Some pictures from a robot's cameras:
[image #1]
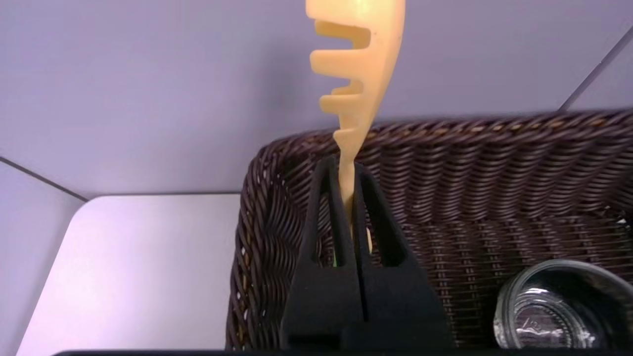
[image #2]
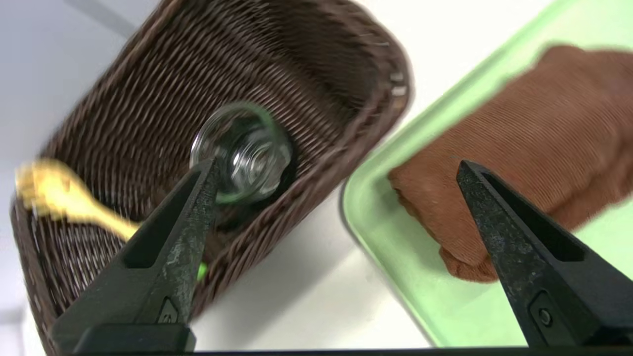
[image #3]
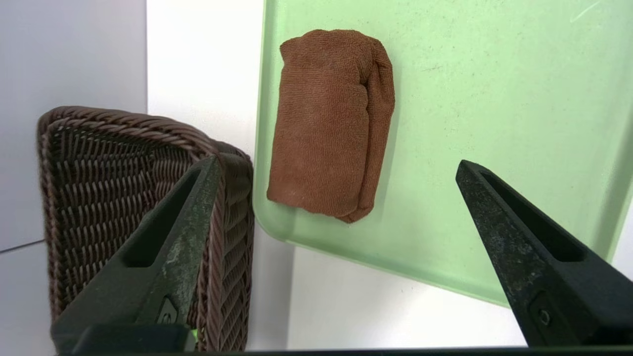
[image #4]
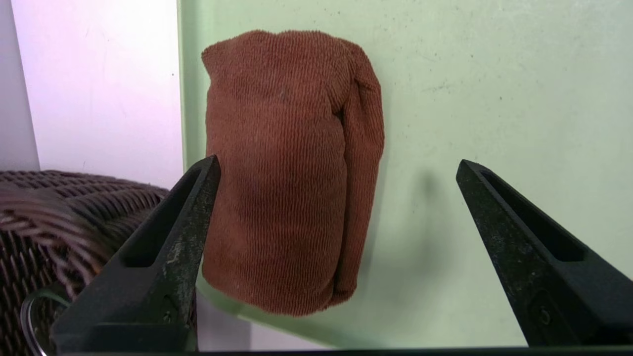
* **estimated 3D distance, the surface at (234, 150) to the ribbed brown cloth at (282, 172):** 2.2 cm
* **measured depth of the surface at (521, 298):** 8.6 cm
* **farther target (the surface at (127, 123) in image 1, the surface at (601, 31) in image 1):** The surface at (127, 123) in image 1
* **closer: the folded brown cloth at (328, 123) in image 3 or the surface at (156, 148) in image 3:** The folded brown cloth at (328, 123) in image 3
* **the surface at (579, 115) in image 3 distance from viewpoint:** 19.8 cm
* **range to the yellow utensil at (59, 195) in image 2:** 25.6 cm
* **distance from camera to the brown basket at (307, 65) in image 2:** 27.3 cm
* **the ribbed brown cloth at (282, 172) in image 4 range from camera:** 12.9 cm
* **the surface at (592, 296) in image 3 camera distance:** 6.6 cm
